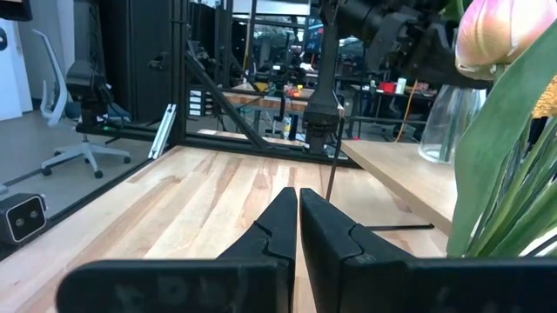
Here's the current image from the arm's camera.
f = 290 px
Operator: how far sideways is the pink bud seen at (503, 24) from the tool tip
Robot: 3.3 inches to the right.
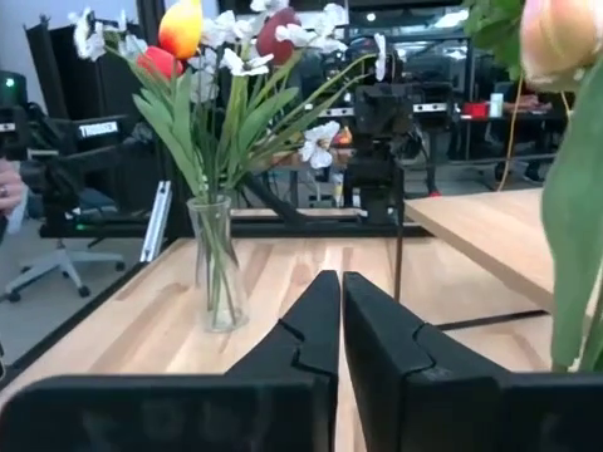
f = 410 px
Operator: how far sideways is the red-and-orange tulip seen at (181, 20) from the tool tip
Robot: 4.9 inches to the left.
